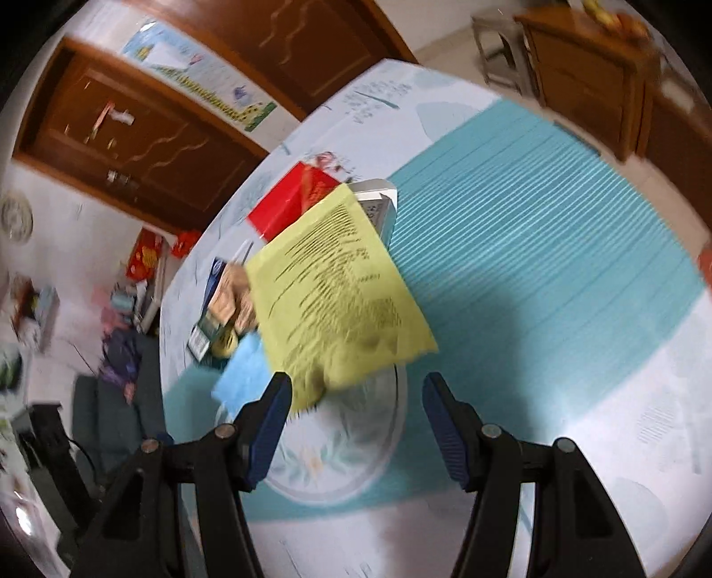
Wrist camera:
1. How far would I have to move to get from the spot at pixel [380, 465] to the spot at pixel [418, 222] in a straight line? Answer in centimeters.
Straight line: 17.5 cm.
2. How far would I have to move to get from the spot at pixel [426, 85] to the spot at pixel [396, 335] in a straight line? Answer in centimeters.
Straight line: 29.4 cm.
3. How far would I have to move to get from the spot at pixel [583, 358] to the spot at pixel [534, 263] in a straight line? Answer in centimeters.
Straight line: 6.4 cm.
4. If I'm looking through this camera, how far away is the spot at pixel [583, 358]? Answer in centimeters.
Approximately 11.0 cm.
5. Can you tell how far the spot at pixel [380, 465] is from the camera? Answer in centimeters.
About 16.0 cm from the camera.
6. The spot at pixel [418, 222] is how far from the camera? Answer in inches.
That's 7.6 in.
